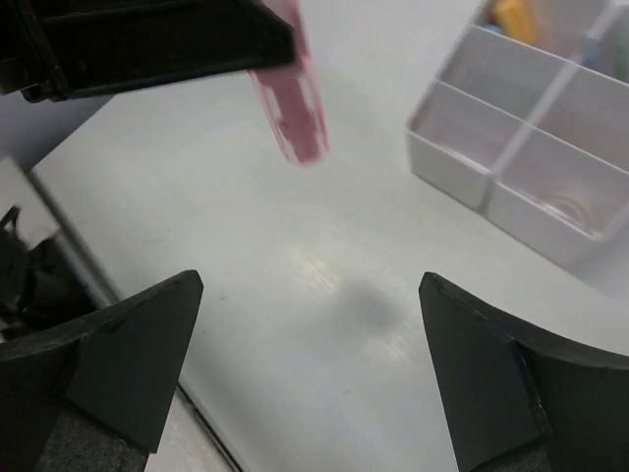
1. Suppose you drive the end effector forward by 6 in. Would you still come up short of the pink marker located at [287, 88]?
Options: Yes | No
No
